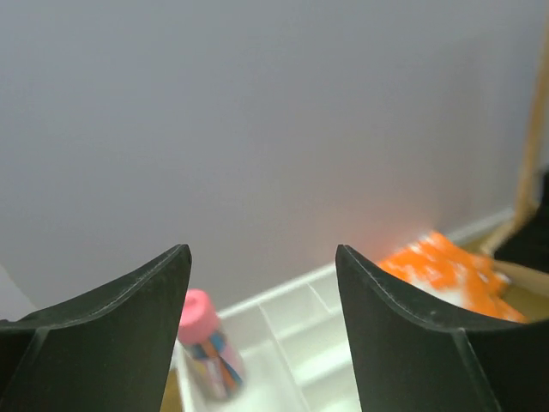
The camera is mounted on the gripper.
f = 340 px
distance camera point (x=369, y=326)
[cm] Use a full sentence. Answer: In this image, the depth of point (x=369, y=326) is roughly 10.1 cm.
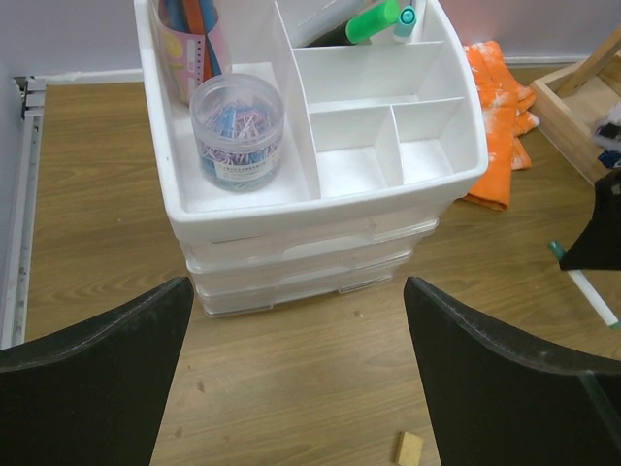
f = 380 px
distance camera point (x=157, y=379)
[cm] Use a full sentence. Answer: In this image, the depth of point (x=157, y=379) is roughly 11.8 cm.
